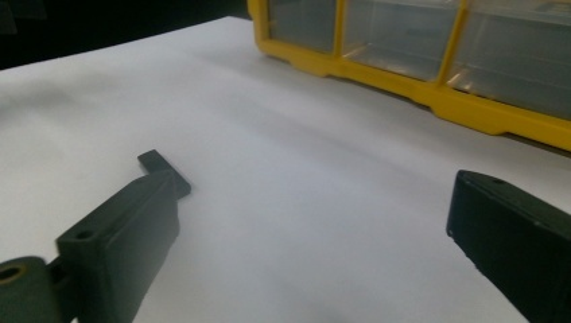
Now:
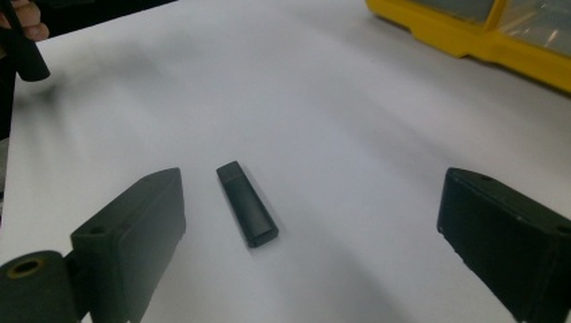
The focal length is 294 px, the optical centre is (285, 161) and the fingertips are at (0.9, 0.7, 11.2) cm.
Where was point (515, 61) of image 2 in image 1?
[355, 75]
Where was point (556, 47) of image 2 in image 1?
[374, 64]
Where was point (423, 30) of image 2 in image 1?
[298, 61]
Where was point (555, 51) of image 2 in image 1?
[374, 66]
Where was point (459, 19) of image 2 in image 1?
[319, 52]
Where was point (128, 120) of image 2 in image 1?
[47, 136]
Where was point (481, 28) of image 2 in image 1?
[331, 56]
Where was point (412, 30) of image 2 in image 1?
[291, 62]
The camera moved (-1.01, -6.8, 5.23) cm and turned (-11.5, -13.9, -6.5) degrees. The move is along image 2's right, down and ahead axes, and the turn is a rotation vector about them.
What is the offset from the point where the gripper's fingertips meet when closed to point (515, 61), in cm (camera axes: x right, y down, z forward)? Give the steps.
Same point in image 1: (355, 75)
Lens distortion: small
With the camera's turn undone = (355, 75) rotated by (11.5, 13.9, 6.5) degrees = (463, 8)
Parallax in y = 8 - 61 = -53 px
Pixels from centre = 8 - 161 = -153 px
Depth = (focal length × move down - pixels from centre × move ahead) / parallax = (294 × (-6.8) - (-153) × 5.23) / (-53) = (-1999.2 - (-800.19)) / (-53) = -1199.01 / (-53) = 22.6 cm
Right of the camera ≈ 17.9 cm
Down from the camera ≈ -7.8 cm
From the fingertips = (right, down, depth) - fingertips = (17.9, -7.8, 22.6) - (0.9, 0.7, 11.2) = (17.0, -8.5, 11.4) cm
Would the fingertips close on that exact spot? no
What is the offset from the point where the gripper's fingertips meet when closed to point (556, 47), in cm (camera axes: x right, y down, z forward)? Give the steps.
Same point in image 1: (374, 64)
Lens distortion: small
With the camera's turn undone = (374, 64) rotated by (11.5, 13.9, 6.5) degrees = (491, -7)
Parallax in x = 491 - 556 = -65 px
Pixels from centre = 491 - 285 = 206 px
Depth = (focal length × move right - pixels from centre × move ahead) / parallax = (294 × (-1.01) - 206 × 5.23) / (-65) = (-296.94 - 1077.38) / (-65) = -1374.32 / (-65) = 21.1 cm
Right of the camera ≈ 19.7 cm
Down from the camera ≈ -8.3 cm
From the fingertips = (right, down, depth) - fingertips = (19.7, -8.3, 21.1) - (0.9, 0.7, 11.2) = (18.8, -9.0, 9.9) cm
Would the fingertips close on that exact spot? no
